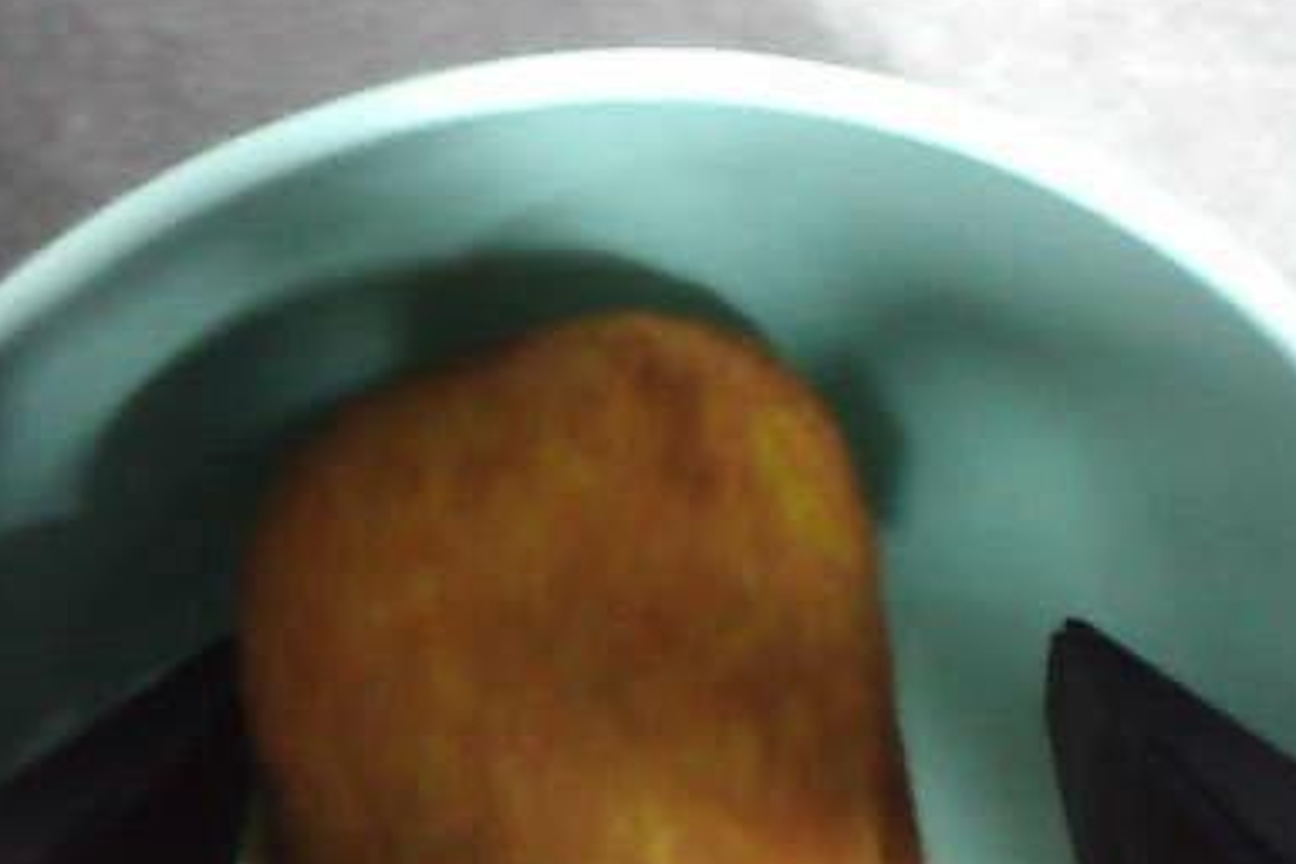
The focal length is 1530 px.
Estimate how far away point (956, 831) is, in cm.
15.0
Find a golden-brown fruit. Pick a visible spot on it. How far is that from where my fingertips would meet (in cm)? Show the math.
Where the fingertips would meet: pixel (672, 673), depth ≈ 12.3 cm
Golden-brown fruit: pixel (585, 845), depth ≈ 10.0 cm
Ahead = object depth - fingertip depth = 10.0 - 12.3 = -2.3 cm
Right of the fingertips ≈ -0.6 cm
Down from the fingertips ≈ 0.6 cm
Distance = sqrt(ahead^2 + right^2 + down^2) = sqrt((-2.3)^2 + (-0.6)^2 + 0.6^2) = 2.5 cm
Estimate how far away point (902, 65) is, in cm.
15.8
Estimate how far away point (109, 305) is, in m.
0.098
